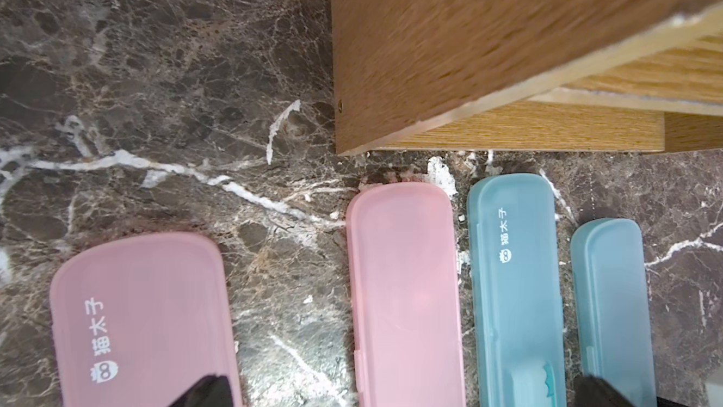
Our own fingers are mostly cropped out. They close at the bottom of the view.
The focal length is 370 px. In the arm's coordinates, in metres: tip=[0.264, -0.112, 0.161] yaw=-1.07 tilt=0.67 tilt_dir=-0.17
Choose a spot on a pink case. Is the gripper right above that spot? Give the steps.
Pink case: at (138, 290)
Spot straight below the gripper: (296, 283)
Offset right in the picture ≈ -0.079 m
Offset up in the picture ≈ 0.007 m
Picture right, in the arm's axes = (cos(yaw), sin(yaw)) = (cos(-1.07), sin(-1.07)) = (0.480, -0.877)
Picture up, in the arm's axes = (-sin(yaw), cos(yaw)) = (0.877, 0.480)
Move = offset right * picture right + offset up * picture up = -0.079 * (0.480, -0.877) + 0.007 * (0.877, 0.480) = (-0.032, 0.073) m
Goal = tip + move = (0.264, -0.112) + (-0.032, 0.073) = (0.232, -0.039) m
Distance to move = sqrt((-0.032)^2 + 0.073^2) = 0.080 m
Lined up (within 0.02 m)? 0.080 >= 0.02, so no
